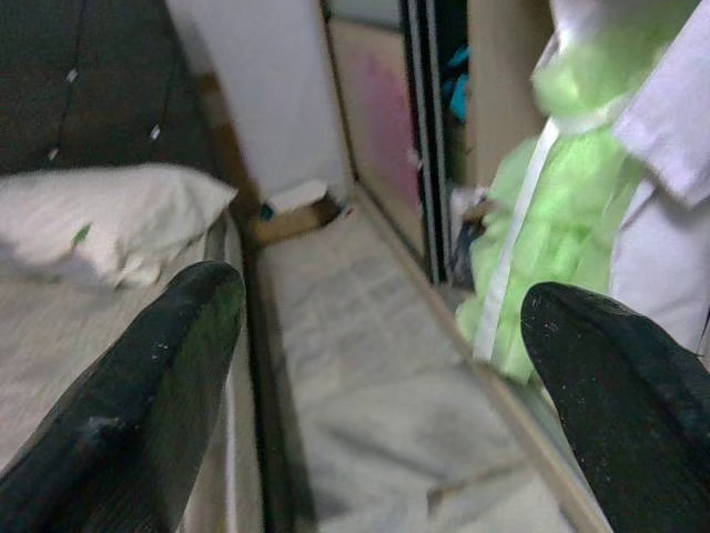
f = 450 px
(1) Please tell me the depth of the white pillow at (105, 217) as seen from the camera.
(A) 0.880 m
(B) 0.543 m
Solution: (A)
(2) The surface at (47, 389) or the surface at (385, 502), which one's closer?
(A) the surface at (385, 502)
(B) the surface at (47, 389)
Solution: (B)
(3) Judge whether the surface at (21, 371) lies more than 1.7 m away from the camera.
(A) Yes
(B) No
Solution: (B)
(4) Could you estimate how far the surface at (112, 307) is from the camera?
(A) 0.402 m
(B) 0.816 m
(C) 1.657 m
(D) 3.364 m
Solution: (B)
(5) Nearer to camera: the surface at (658, 423), or the surface at (433, 131)?
(A) the surface at (433, 131)
(B) the surface at (658, 423)
Solution: (B)
(6) What distance is there between the white pillow at (105, 217) and the surface at (47, 389)?
(A) 0.353 m
(B) 0.243 m
Solution: (A)
(7) What depth does the camera see the surface at (298, 383) at?
(A) 0.565 m
(B) 1.085 m
(C) 0.294 m
Solution: (B)
